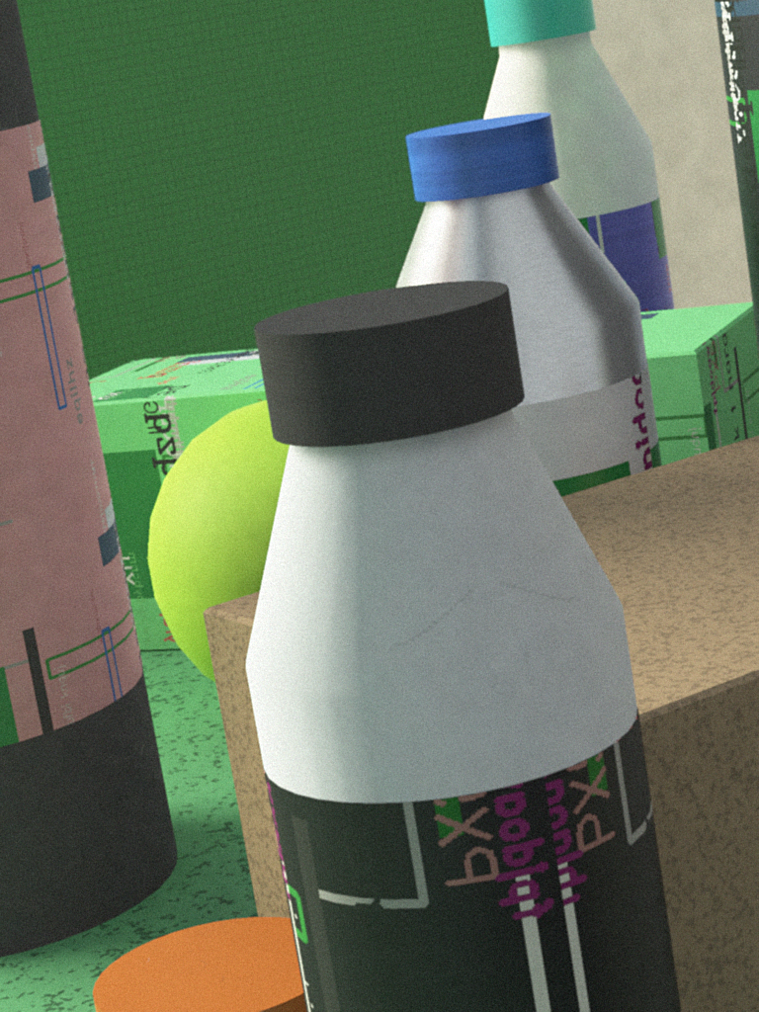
How far back from the lens is the bottle @ (444,681)? Roughly is fine. Answer in a sentence. -> Its depth is about 27 cm.
is the camera less than 60 cm away from point (539,990)
Yes or no? -> Yes
From the camera, how far is point (95,607)? Roughly is fine. Tell me briefly. -> Around 46 cm.
What is the depth value of point (466,90)? Roughly is fine. Answer in a sentence. -> Its depth is about 373 cm.
Please report the distance between the lens and point (272,51). Roughly is fine. Tell me briefly. -> Roughly 348 cm.
What's the distance to point (348,202) from the camera position? Roughly is fine. Tell me briefly. -> Close to 359 cm.
What is the Euclidean distance between the bottle @ (444,681) and point (348,202)? Roughly is fine. Tell me briefly. -> approx 335 cm
Camera-to-point (570,758) range? Roughly is fine. Answer in a sentence. -> It's roughly 28 cm from the lens.
